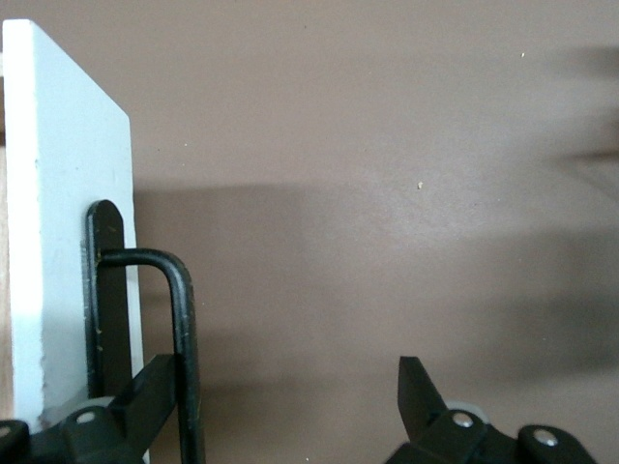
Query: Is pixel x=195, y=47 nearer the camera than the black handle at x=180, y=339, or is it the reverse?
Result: the black handle at x=180, y=339
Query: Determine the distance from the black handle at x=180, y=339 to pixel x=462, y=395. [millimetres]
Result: 249mm
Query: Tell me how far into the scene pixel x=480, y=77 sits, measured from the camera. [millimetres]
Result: 326mm
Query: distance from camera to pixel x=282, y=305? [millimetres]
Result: 300mm
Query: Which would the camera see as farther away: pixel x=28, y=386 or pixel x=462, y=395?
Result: pixel x=462, y=395
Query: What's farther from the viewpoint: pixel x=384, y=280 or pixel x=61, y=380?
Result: pixel x=384, y=280
